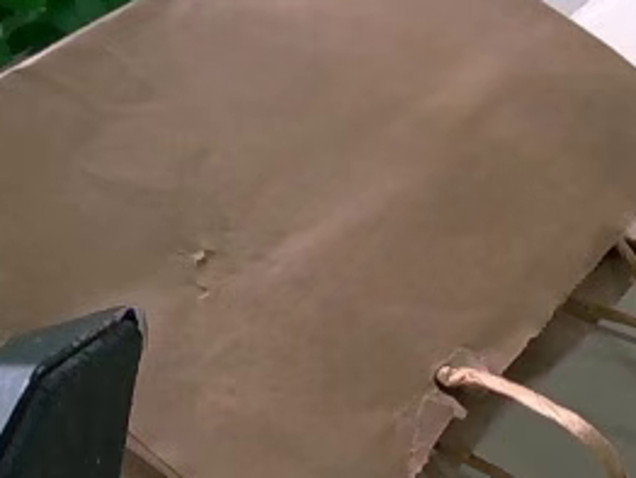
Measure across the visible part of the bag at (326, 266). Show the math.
Real span ≈ 14.6 cm
Edge pixels: (52, 48), (481, 390)
Span in the image = √((481 - 52)² + (390 - 48)²) = 549 px
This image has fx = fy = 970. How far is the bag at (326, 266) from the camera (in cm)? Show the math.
Distance = focal length × real span / span in the image = 970 × 14.6 / 549 = 25.8 cm
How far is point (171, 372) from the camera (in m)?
0.221
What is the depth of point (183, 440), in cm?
21.2
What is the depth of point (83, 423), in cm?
8.6
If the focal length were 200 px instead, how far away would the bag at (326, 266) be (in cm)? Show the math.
Distance = focal length × real span / span in the image = 200 × 14.6 / 549 = 5.3 cm
